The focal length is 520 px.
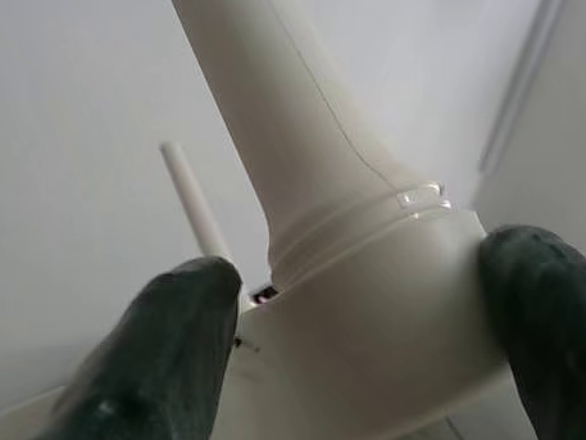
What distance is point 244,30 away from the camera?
0.114 m

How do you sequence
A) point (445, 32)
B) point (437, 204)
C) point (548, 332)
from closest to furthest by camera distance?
point (548, 332) → point (437, 204) → point (445, 32)

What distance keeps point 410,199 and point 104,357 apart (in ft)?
0.192

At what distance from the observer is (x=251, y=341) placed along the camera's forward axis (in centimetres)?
10.1

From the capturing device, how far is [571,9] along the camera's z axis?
3.021 feet

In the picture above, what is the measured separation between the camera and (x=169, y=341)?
69 mm

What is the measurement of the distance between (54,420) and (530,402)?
0.067m

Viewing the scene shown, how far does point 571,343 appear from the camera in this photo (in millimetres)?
66

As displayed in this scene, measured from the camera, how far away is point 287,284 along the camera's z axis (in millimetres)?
100

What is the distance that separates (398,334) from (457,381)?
0.013 meters

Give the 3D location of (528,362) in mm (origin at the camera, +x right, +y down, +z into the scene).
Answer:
(36, 22, 76)

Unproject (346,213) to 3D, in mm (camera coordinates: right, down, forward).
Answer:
(10, -1, 96)

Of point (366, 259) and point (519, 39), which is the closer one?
point (366, 259)

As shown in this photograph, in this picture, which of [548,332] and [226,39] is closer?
[548,332]

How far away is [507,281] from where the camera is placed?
0.084m

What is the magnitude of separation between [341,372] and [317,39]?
0.237 ft

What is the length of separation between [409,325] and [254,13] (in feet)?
0.242

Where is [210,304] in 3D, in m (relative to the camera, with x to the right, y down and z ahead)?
(-0.013, 0.013, 0.082)

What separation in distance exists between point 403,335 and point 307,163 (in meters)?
0.039

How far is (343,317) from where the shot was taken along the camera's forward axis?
92 mm

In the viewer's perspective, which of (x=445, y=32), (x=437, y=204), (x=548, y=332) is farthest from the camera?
(x=445, y=32)

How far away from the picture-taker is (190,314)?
7.6 cm

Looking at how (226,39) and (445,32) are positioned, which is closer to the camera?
(226,39)
